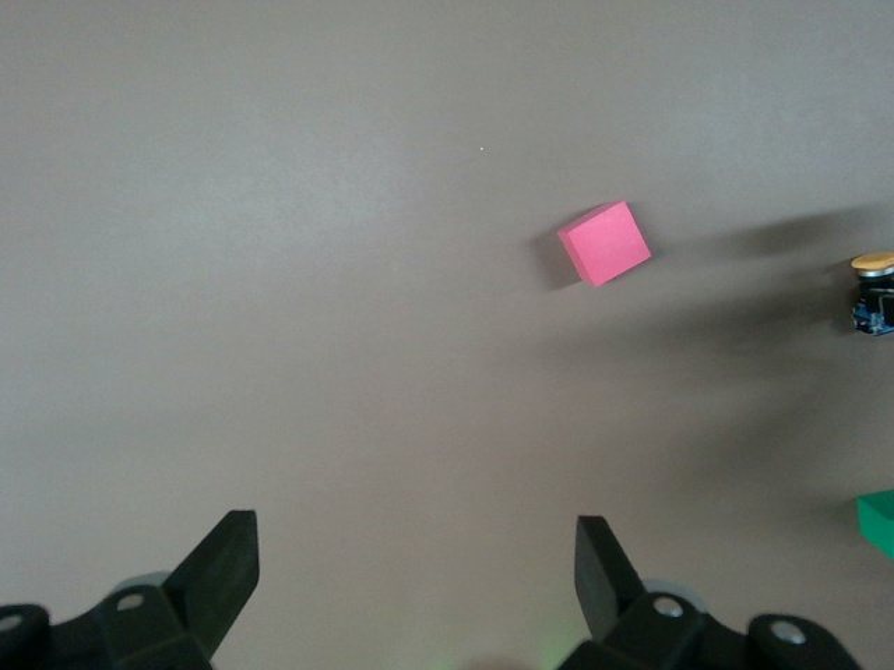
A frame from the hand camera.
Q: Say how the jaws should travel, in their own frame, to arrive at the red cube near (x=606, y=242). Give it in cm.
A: Move 15.5 cm right, 12.4 cm up and 35.2 cm forward.
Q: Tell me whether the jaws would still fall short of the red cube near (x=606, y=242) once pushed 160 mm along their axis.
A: Yes.
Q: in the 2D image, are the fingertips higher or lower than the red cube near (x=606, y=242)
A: The fingertips are lower in the 2D image.
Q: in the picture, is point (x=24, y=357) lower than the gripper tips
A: No.
